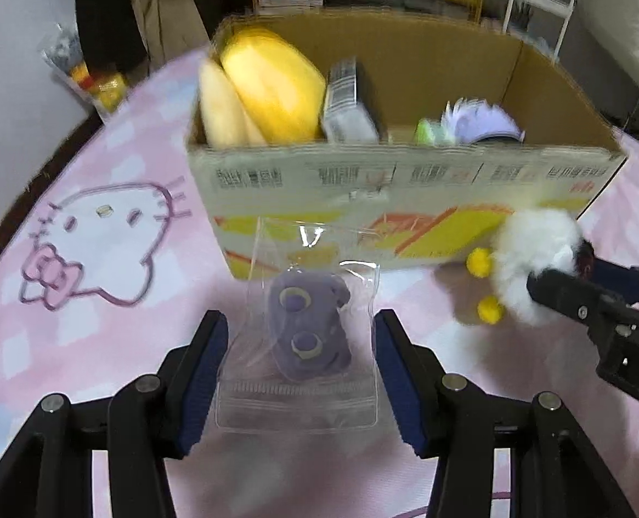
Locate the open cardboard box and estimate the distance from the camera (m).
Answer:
[414,191], 0.162 m

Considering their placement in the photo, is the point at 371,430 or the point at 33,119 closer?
the point at 371,430

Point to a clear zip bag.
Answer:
[299, 399]

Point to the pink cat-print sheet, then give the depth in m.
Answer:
(85, 312), 0.206 m

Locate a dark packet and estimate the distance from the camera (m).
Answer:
(349, 104), 0.139 m

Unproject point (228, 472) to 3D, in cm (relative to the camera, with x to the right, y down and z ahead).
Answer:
(-4.9, 12.3, 16.0)

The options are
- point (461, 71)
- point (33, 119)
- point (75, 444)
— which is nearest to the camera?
point (75, 444)

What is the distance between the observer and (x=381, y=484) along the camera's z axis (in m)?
0.16

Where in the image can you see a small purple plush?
(305,328)

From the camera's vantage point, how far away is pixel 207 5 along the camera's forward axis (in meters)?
0.78

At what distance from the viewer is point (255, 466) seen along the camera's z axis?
164mm

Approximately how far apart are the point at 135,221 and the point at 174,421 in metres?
0.23

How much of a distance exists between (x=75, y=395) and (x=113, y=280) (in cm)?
9.3

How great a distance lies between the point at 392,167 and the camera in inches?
5.70

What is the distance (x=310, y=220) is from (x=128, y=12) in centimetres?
94.5

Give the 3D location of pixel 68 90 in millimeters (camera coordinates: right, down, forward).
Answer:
(-822, -540, 778)

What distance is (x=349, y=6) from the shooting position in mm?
823

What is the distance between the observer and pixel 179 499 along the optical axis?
0.484 ft

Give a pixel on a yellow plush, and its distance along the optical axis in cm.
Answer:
[272, 88], 13.8 cm

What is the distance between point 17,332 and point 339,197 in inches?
10.92

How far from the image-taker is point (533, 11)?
72.0 cm

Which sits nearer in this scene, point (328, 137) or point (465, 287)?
point (328, 137)

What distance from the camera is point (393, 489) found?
159mm
